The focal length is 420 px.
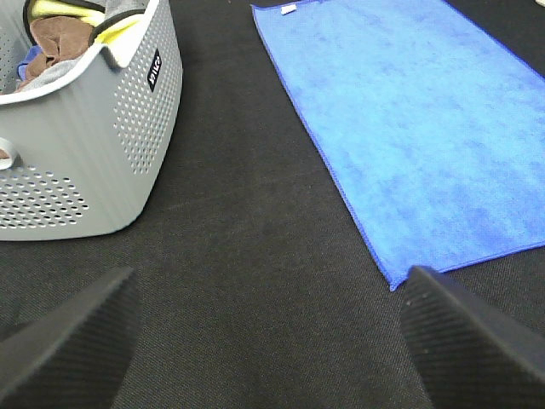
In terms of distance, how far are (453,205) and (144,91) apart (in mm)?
354

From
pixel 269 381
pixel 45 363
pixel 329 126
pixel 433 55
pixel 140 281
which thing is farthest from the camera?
pixel 433 55

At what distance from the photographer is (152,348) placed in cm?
37.3

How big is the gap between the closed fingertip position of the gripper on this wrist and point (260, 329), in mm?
275

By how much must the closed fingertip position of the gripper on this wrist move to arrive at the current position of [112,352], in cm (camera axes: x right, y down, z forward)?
(-3.8, 0.8, -1.9)

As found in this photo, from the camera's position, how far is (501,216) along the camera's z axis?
441mm

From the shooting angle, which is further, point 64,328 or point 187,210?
point 187,210

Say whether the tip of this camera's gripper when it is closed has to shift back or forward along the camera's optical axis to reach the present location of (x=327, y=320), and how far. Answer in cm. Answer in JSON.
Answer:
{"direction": "forward", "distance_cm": 25.8}

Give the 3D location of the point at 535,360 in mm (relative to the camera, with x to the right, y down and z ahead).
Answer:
(46, 30, 73)

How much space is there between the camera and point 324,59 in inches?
25.82

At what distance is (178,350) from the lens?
370 millimetres

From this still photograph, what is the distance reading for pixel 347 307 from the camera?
0.39 m

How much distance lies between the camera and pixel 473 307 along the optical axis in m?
0.09

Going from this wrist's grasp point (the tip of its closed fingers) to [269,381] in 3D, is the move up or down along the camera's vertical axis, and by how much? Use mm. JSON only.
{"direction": "down", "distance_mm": 129}

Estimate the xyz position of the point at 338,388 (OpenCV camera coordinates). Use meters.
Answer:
(0.054, 0.163, 0.341)

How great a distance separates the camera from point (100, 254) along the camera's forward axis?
0.44 meters

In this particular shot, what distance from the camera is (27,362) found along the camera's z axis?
0.234 ft

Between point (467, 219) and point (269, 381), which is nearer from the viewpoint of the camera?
point (269, 381)

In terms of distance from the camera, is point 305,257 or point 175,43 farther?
point 175,43

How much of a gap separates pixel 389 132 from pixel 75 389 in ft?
1.65

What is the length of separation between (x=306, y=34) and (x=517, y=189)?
1.352 ft

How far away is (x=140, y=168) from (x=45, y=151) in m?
0.10

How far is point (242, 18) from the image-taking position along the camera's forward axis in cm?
76.1

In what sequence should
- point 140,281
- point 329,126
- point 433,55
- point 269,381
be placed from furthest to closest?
point 433,55 → point 329,126 → point 140,281 → point 269,381

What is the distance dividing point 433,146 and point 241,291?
0.961 ft

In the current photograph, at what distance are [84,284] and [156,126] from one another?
187mm

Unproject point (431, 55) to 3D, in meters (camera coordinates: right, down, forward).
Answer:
(0.243, -0.197, 0.641)
